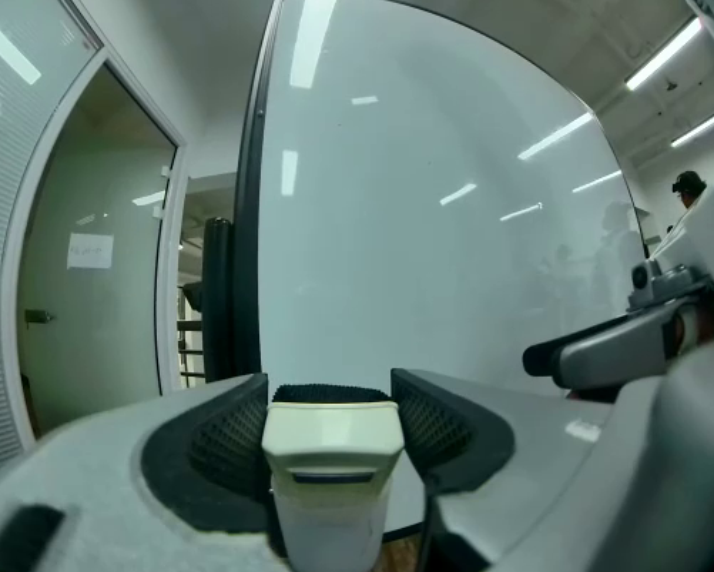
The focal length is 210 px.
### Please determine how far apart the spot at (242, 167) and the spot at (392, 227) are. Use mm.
137

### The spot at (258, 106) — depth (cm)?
15.5

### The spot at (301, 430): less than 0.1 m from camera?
Yep.

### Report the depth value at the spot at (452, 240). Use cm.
19.5

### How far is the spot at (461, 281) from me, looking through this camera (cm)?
19.4

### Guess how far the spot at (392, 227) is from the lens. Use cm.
18.0

